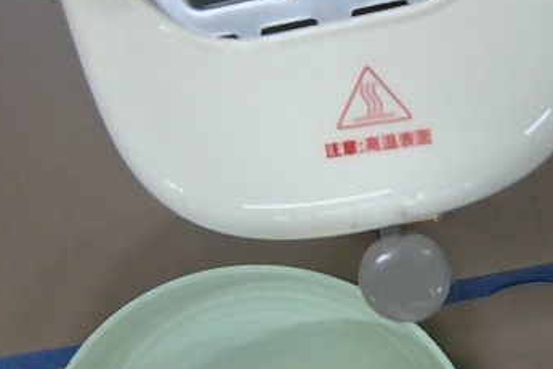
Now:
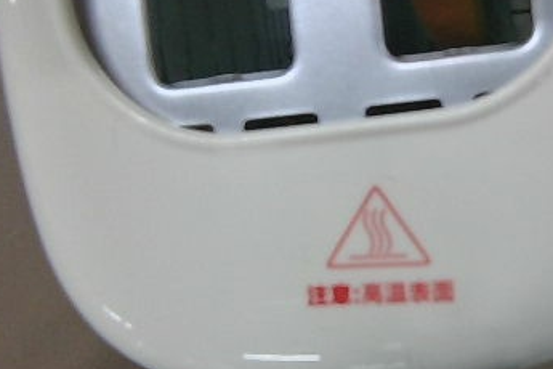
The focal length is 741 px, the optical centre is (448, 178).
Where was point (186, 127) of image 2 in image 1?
[219, 37]
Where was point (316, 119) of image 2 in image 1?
[316, 22]
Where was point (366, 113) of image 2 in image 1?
[352, 14]
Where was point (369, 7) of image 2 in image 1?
out of view
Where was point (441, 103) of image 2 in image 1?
[407, 1]
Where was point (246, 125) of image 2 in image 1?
[263, 32]
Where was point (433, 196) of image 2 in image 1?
[408, 70]
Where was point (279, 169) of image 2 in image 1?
[293, 60]
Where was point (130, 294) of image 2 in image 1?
[188, 165]
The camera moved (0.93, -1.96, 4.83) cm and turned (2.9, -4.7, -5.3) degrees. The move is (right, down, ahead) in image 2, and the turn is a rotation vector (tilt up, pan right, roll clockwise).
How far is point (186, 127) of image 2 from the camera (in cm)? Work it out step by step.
Match in image 1: (219, 37)
Lens distortion: small
Corrected for the turn = (219, 37) rotated by (-2.9, 4.7, 5.3) degrees = (297, 61)
Parallax in x = 297 - 186 = 111 px
Pixels from centre = 297 - 448 = -151 px
Depth = (focal length * move right - pixels from centre * move ahead) / parallax = (741 * 0.93 - (-151) * 4.83) / 111 = (689.13 - (-729.33)) / 111 = 1418.46 / 111 = 12.8 cm
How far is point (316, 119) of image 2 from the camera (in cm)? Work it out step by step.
Match in image 1: (316, 22)
Lens distortion: small
Corrected for the turn = (316, 22) rotated by (-2.9, 4.7, 5.3) degrees = (392, 54)
Parallax in x = 392 - 316 = 76 px
Pixels from centre = 392 - 448 = -56 px
Depth = (focal length * move right - pixels from centre * move ahead) / parallax = (741 * 0.93 - (-56) * 4.83) / 76 = (689.13 - (-270.48)) / 76 = 959.61 / 76 = 12.6 cm
